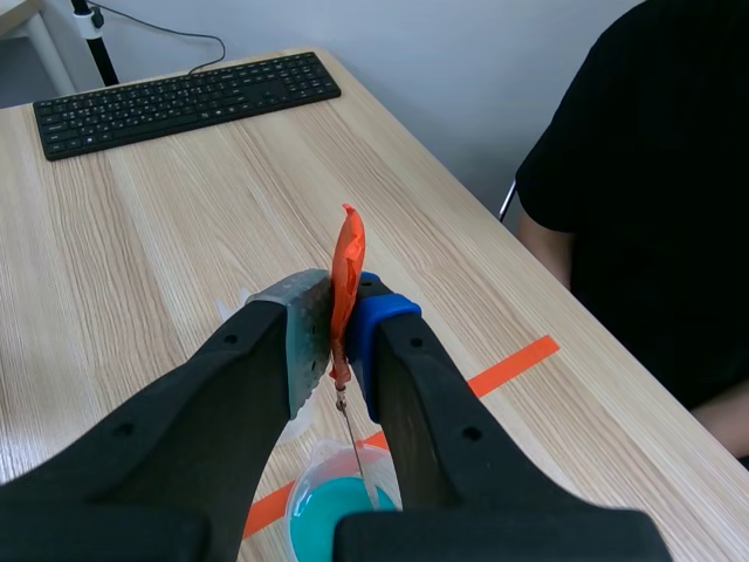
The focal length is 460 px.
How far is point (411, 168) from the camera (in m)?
0.640
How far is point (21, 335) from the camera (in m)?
0.442
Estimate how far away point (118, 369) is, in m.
0.431
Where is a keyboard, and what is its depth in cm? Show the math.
Position in the image: (110, 117)
Edge pixels: (38, 132), (329, 74)
Size in the image = sqrt((329 - 38)^2 + (132 - 74)^2) = 297 px
Real size: about 41.7 cm
Distance from the camera = focal length * real size / size in the image = 460 * 41.7 / 297 = 64.6 cm
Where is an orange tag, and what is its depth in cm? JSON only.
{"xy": [349, 246], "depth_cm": 11.0}
